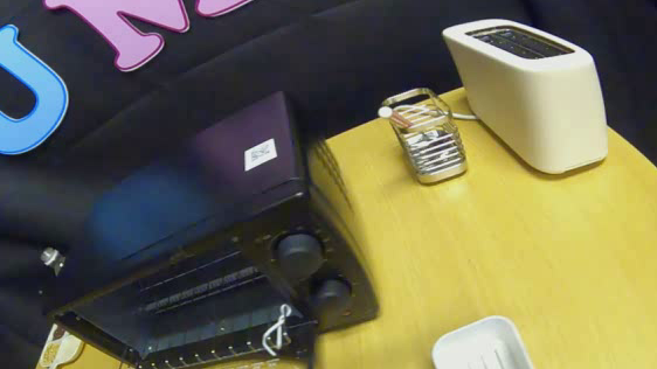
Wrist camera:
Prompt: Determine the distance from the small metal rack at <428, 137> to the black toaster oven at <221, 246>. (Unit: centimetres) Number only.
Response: 33.4

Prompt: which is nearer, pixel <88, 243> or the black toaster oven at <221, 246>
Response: black toaster oven at <221, 246>

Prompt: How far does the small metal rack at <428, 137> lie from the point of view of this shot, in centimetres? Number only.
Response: 49.6

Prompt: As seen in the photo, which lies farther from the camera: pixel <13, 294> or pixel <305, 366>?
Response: pixel <13, 294>

